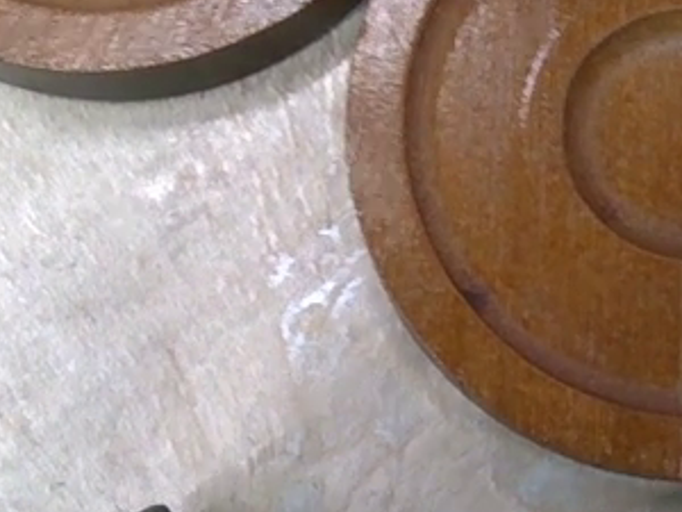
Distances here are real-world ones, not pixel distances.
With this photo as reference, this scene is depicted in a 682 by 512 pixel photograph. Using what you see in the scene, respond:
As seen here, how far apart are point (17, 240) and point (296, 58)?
0.176ft

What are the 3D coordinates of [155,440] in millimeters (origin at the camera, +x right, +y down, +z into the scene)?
(-29, 29, 158)

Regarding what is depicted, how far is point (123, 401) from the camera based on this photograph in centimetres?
16.0

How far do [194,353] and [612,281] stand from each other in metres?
0.067

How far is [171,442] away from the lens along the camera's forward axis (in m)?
0.158

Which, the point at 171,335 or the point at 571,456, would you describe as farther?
the point at 171,335

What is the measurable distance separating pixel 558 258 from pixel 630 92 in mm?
30

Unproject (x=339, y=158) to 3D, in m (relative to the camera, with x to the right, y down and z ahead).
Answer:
(0.000, -0.016, 0.164)

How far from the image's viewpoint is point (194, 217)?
0.165m

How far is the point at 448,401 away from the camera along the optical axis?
153mm

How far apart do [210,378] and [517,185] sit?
0.057 m

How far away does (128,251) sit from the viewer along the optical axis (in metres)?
0.165

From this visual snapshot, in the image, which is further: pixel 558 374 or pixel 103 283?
pixel 103 283

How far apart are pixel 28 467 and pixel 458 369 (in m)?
0.070

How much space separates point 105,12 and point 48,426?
0.212 feet

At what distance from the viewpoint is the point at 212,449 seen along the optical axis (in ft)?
0.514

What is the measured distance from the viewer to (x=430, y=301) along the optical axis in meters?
0.147

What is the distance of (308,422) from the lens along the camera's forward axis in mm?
156

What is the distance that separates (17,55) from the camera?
0.524ft

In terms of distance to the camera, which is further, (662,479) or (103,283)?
(103,283)

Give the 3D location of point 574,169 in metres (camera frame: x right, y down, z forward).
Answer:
(0.037, -0.014, 0.152)
